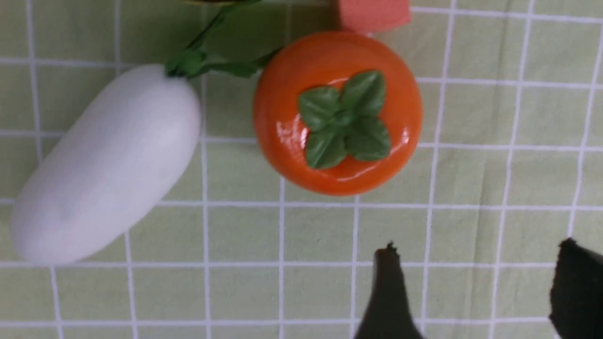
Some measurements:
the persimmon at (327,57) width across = 8.4 cm.
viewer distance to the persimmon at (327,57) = 20.2 cm.
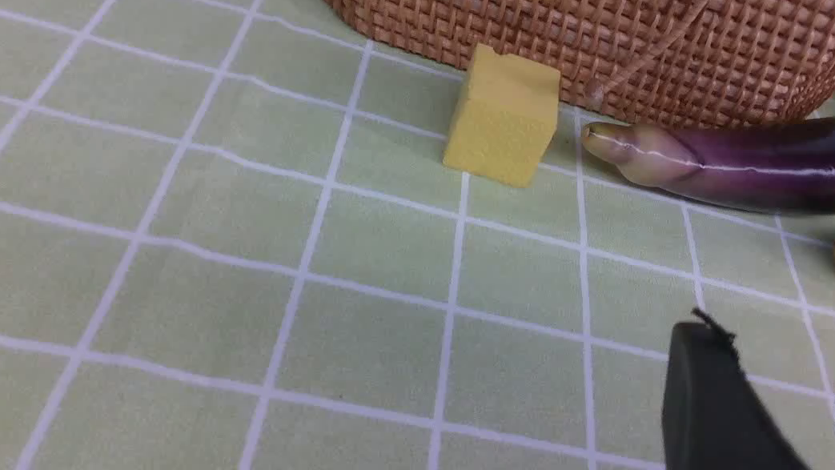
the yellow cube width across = 3.6 cm.
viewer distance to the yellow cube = 25.9 cm.
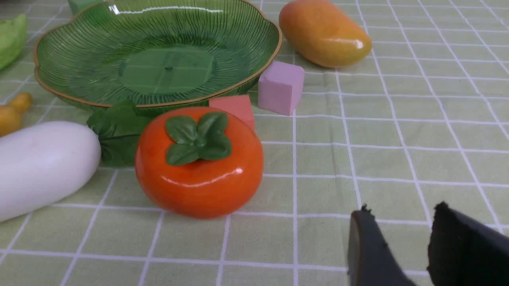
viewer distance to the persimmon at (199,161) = 22.9 cm.
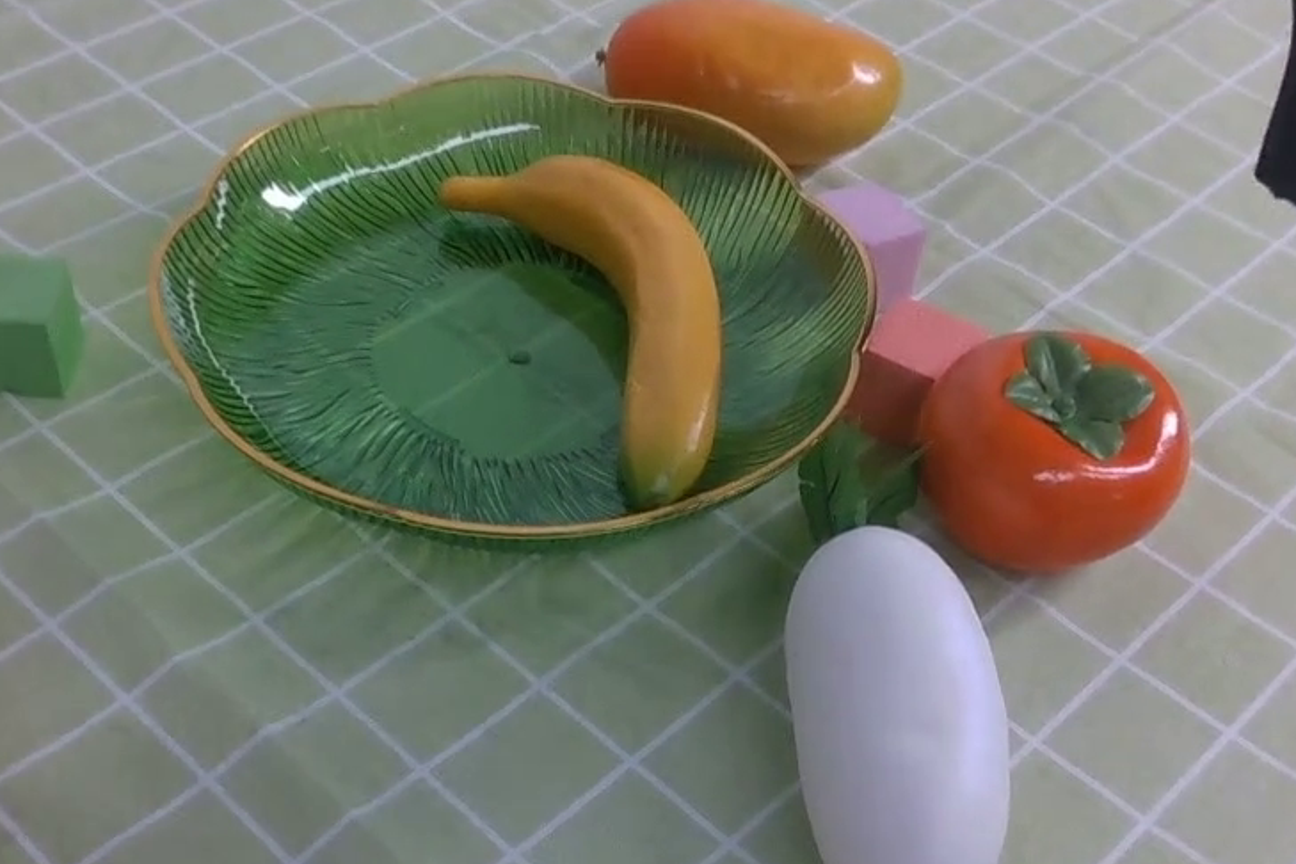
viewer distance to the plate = 61.5 cm.
